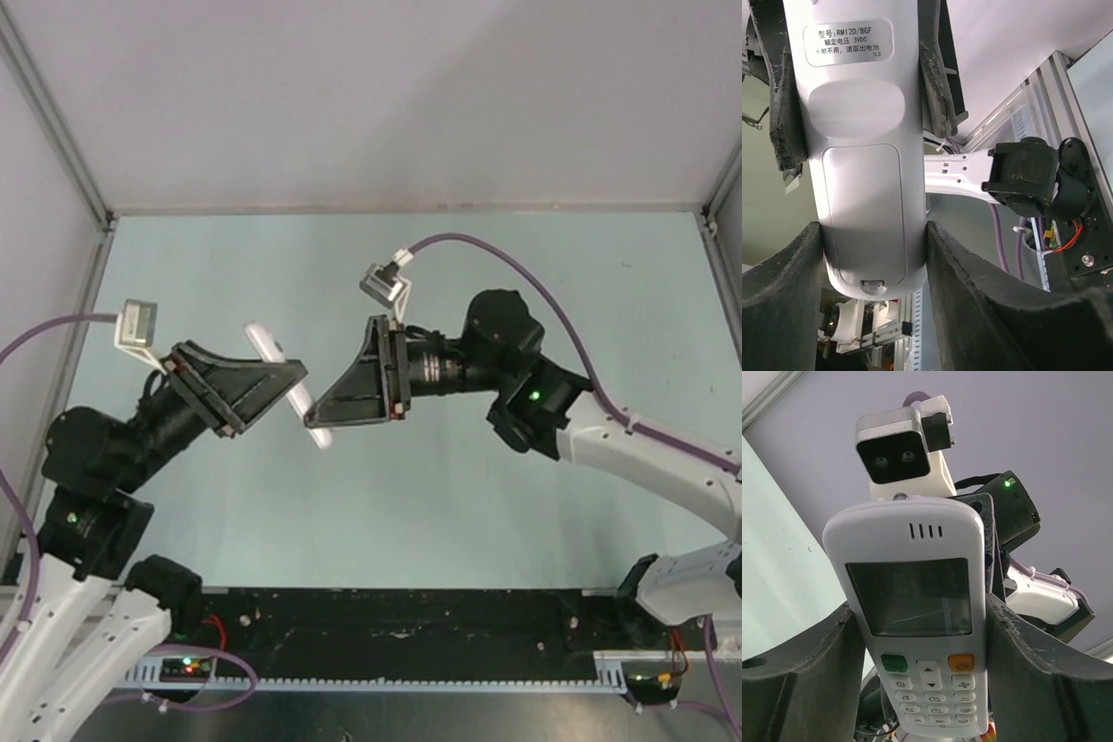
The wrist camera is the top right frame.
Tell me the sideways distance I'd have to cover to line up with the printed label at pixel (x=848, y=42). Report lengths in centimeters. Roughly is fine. 1 to the left
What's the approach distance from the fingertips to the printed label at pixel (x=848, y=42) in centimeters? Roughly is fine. 2
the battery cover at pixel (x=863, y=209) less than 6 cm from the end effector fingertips Yes
